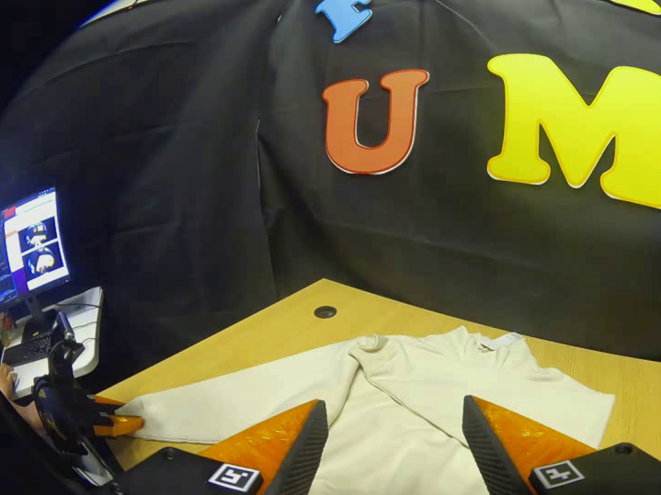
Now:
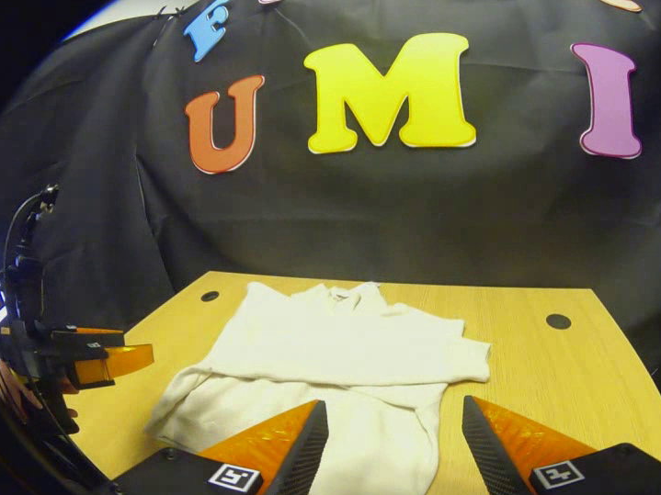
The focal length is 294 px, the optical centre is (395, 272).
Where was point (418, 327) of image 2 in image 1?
[571, 400]
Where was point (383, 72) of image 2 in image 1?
[587, 100]
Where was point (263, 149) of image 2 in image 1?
[420, 157]
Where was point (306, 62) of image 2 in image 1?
[490, 66]
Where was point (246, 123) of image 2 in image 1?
[404, 123]
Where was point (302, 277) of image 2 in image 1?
[438, 312]
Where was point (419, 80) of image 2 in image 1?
[627, 120]
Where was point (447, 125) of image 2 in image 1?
[653, 181]
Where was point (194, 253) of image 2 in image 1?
[308, 254]
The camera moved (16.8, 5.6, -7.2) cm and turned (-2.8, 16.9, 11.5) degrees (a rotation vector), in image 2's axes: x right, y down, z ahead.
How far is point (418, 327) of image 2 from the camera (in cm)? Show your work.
Match in image 1: (571, 400)
Lens distortion: too large to triangulate
Estimated depth ≈ 55.2 cm
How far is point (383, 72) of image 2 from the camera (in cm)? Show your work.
Match in image 1: (587, 100)
Lens distortion: too large to triangulate
Estimated depth ≈ 47.4 cm
